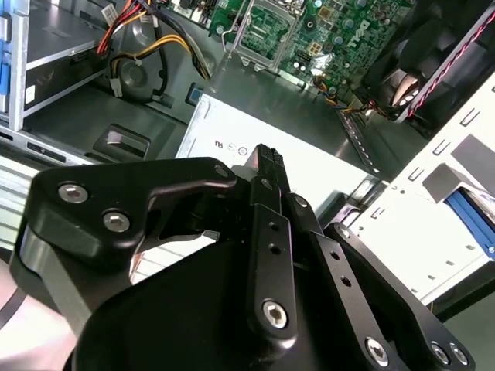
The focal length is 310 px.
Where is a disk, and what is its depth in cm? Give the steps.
Position in the image: (469, 219)
Edge pixels: (469, 229), (486, 216)
Apparent span = √((486 − 469)² + (229 − 216)²) = 21 px
Physical span ≈ 2.1 cm
Depth = focal length × physical span / apparent span = 310 × 2.1 / 21 = 31.0 cm
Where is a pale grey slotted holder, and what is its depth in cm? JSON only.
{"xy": [410, 216], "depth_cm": 43.6}
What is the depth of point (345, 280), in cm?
8.5
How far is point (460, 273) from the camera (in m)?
0.492
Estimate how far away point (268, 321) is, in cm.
6.1
